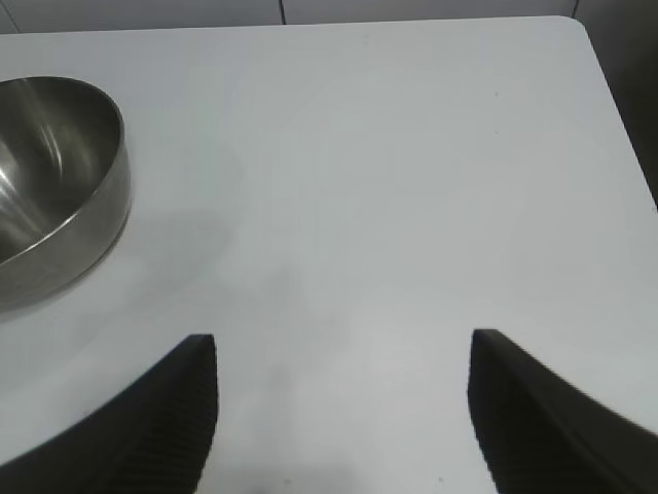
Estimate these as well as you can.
Query: Compute the depth of point column 504, row 65 in camera coordinates.
Result: 57.2 cm from the camera.
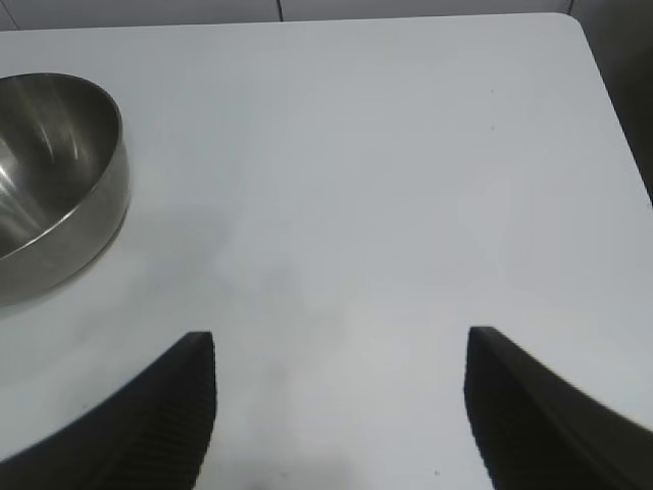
Query: Compute the depth of point column 41, row 286 in camera coordinates.
Result: 36.3 cm from the camera.
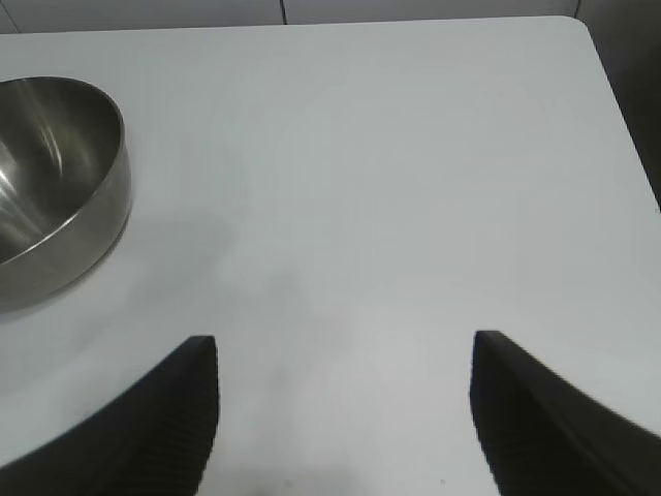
Query: Compute the depth of point column 167, row 456 in camera coordinates.
Result: 9.1 cm from the camera.
